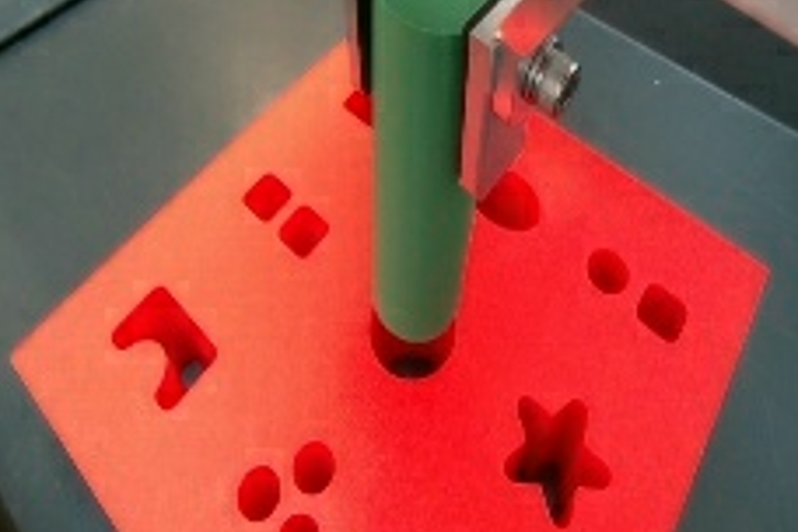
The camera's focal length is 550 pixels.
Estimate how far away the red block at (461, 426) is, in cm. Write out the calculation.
Real span ≈ 24.5 cm
Opposite edges: (81, 287), (679, 507)
Apparent span = √((679 - 81)² + (507 - 287)²) = 637 px
Distance = focal length × real span / apparent span = 550 × 24.5 / 637 = 21.2 cm
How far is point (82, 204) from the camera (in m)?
0.325
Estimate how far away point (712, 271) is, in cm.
23.6
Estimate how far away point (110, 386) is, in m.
0.212
